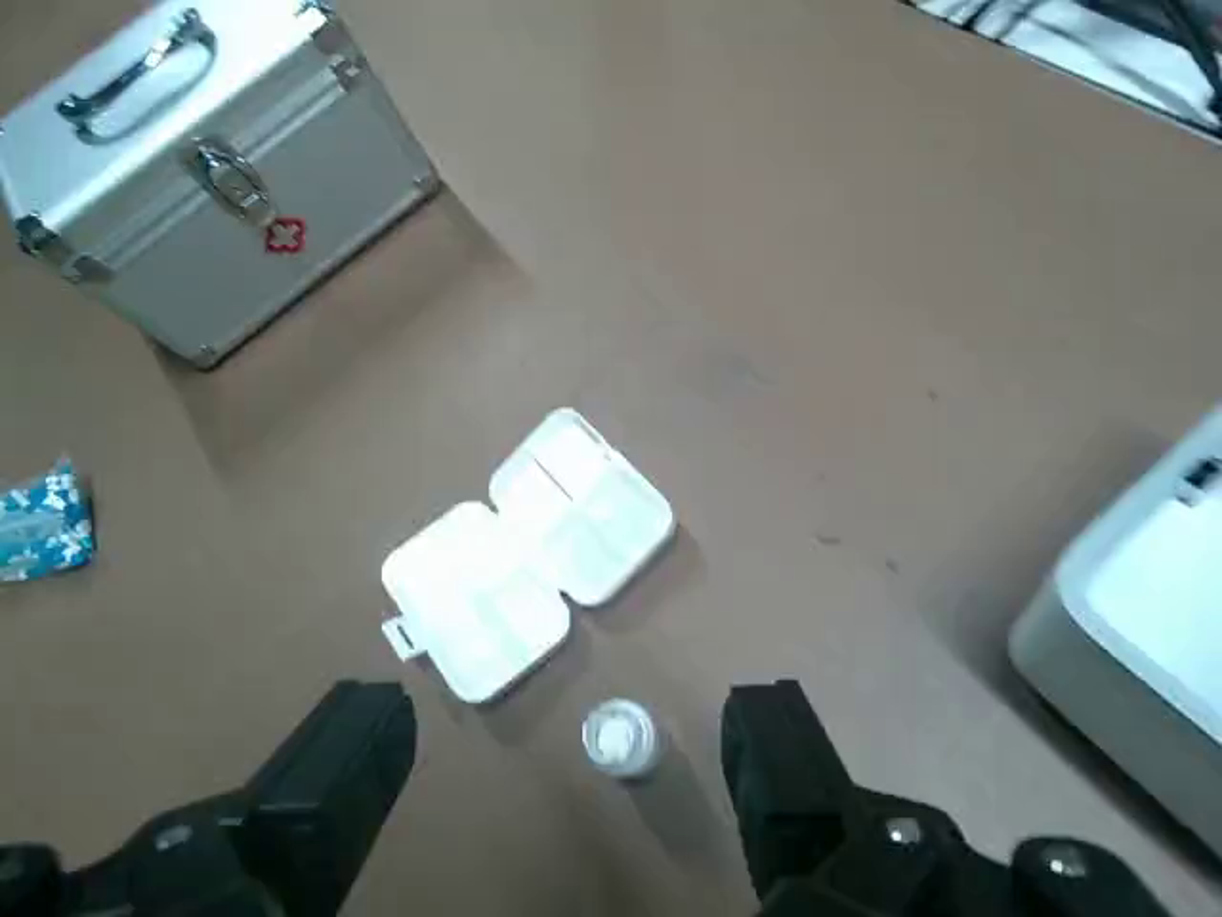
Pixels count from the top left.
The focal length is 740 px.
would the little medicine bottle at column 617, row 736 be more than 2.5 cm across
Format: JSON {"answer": true}
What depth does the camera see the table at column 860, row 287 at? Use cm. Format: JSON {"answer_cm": 46.0}
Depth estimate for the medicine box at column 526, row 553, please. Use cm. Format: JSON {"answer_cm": 42.9}
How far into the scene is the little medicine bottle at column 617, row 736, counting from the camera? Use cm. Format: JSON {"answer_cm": 33.7}
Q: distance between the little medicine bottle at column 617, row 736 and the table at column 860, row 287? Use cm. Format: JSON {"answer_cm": 30.5}
